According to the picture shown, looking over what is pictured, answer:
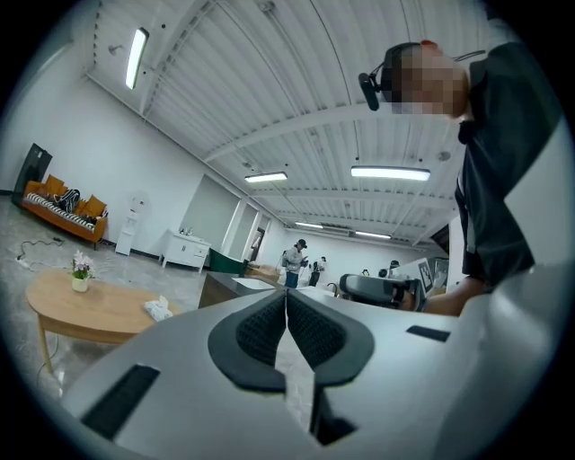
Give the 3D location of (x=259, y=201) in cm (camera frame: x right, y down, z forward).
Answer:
(-101.4, -90.4, 500.1)

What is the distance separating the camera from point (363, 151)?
1.824 meters

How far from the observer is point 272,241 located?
5.637 meters

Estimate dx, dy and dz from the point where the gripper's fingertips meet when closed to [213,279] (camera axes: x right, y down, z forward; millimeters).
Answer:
(-589, 382, 856)

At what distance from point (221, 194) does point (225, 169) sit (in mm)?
780

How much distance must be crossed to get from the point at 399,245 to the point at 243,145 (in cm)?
573.1

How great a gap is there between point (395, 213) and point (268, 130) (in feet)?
12.165

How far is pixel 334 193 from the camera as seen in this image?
310.1 centimetres

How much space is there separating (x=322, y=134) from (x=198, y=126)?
2.432 metres

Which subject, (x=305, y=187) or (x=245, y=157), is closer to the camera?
(x=245, y=157)

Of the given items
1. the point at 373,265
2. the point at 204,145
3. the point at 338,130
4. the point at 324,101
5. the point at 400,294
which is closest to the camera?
the point at 400,294

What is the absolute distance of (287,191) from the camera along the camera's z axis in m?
3.771

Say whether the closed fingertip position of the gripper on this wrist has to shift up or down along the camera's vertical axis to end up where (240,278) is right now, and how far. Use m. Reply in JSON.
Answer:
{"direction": "down", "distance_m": 0.500}

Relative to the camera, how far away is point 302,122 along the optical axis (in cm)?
153.8

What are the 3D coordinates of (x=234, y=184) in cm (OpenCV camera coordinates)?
(-158.2, -127.2, 395.1)

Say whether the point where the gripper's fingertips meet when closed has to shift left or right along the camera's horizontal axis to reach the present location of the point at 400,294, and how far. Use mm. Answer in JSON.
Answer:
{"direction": "right", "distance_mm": 157}

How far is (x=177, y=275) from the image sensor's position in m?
2.209

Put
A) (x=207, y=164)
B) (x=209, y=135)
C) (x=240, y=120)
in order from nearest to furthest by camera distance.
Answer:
(x=240, y=120)
(x=209, y=135)
(x=207, y=164)

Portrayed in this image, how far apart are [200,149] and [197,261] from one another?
111.20 inches

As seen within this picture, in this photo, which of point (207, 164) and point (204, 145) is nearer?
point (204, 145)

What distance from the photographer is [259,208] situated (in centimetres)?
521.5

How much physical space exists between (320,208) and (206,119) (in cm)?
388.5

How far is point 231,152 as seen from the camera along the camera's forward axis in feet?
9.059

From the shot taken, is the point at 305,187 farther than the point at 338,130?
Yes

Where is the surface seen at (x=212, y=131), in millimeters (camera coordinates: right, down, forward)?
(-1473, -1887, 2194)

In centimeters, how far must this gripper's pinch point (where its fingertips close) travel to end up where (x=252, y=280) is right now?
145.3

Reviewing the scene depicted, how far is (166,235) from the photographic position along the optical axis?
2.532 metres
